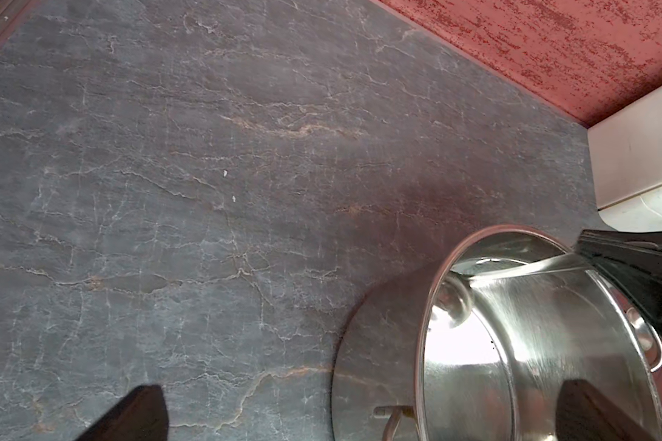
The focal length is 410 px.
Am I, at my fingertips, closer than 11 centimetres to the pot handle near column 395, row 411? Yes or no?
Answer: no
